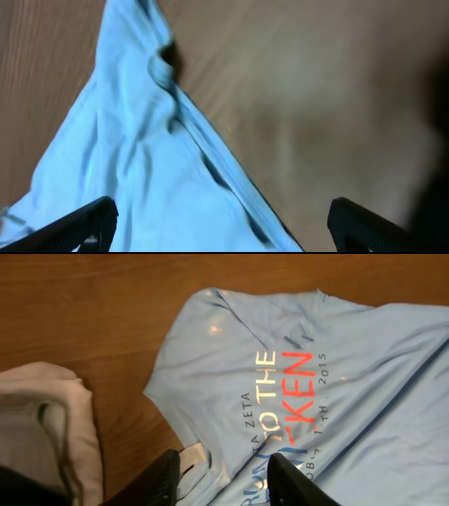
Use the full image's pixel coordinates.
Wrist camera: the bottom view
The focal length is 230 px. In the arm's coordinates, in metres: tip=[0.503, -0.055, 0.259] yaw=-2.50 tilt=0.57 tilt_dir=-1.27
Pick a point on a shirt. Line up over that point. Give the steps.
Shirt: pixel (351, 394)
Going straight down, the gripper lands at: (188, 414)
Error right in the picture: about 0.289 m
Error up in the picture: about 0.036 m
Picture right, in the arm's axes = (cos(yaw), sin(yaw)) = (cos(-2.50), sin(-2.50)) = (-0.801, -0.598)
Picture up, in the arm's axes = (-sin(yaw), cos(yaw)) = (0.598, -0.801)
Move = error right * picture right + error up * picture up = 0.289 * (-0.801, -0.598) + 0.036 * (0.598, -0.801) = (-0.210, -0.202) m
New position = tip + move = (0.503, -0.055) + (-0.210, -0.202) = (0.293, -0.257) m
Distance to move = sqrt((-0.210)^2 + (-0.202)^2) = 0.291 m
Lined up already (within 0.02 m)? 0.291 >= 0.02, so no
